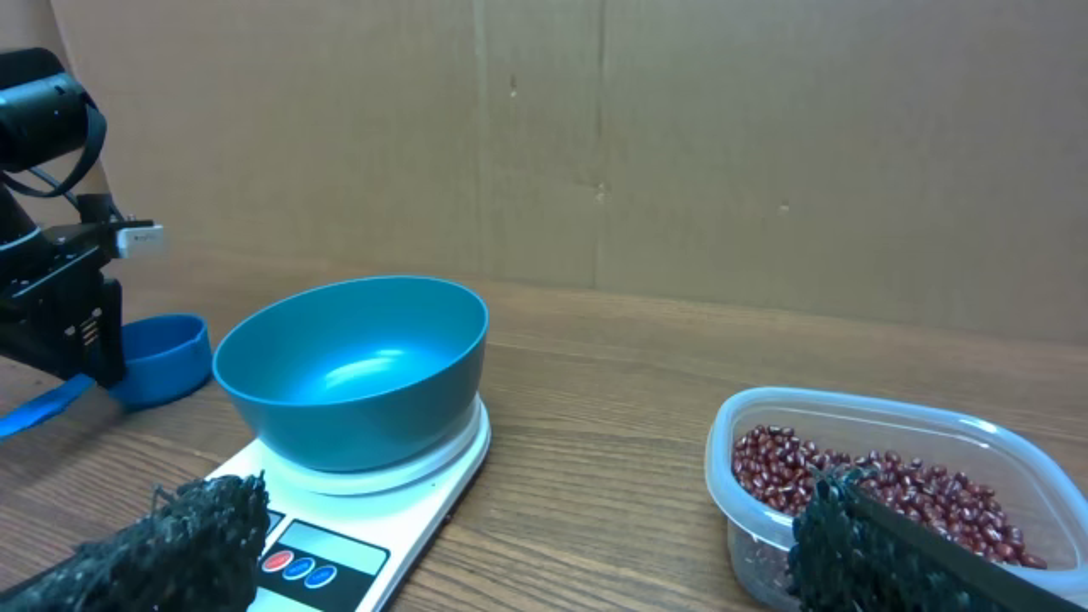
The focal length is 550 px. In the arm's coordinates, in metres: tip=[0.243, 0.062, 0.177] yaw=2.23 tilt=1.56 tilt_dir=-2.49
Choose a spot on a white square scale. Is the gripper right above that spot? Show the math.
White square scale: at (352, 521)
Going straight down, the gripper lands: below the image
Offset right in the image: about -0.109 m
Offset up in the image: about 0.158 m
Image right, in the arm's axes = (cos(yaw), sin(yaw)) = (cos(2.23), sin(2.23)) = (-0.612, 0.790)
Image up, in the arm's axes = (-sin(yaw), cos(yaw)) = (-0.790, -0.612)
Move = offset right * image right + offset up * image up = -0.109 * (-0.612, 0.790) + 0.158 * (-0.790, -0.612) = (-0.058, -0.183) m
New position = tip + move = (0.243, 0.062) + (-0.058, -0.183) = (0.185, -0.121) m
Distance to move = sqrt((-0.058)^2 + (-0.183)^2) = 0.192 m
Lined up (within 0.02 m)? 0.192 >= 0.02, so no
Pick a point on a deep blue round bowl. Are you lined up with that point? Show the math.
Deep blue round bowl: at (349, 366)
Going straight down, the gripper lands: below the image
Offset right in the image: about -0.148 m
Offset up in the image: about 0.288 m
Image right, in the arm's axes = (cos(yaw), sin(yaw)) = (cos(2.23), sin(2.23)) = (-0.612, 0.790)
Image up, in the arm's axes = (-sin(yaw), cos(yaw)) = (-0.790, -0.612)
Move = offset right * image right + offset up * image up = -0.148 * (-0.612, 0.790) + 0.288 * (-0.790, -0.612) = (-0.137, -0.293) m
New position = tip + move = (0.243, 0.062) + (-0.137, -0.293) = (0.106, -0.231) m
Distance to move = sqrt((-0.137)^2 + (-0.293)^2) = 0.323 m
Lined up (within 0.02 m)? 0.323 >= 0.02, so no
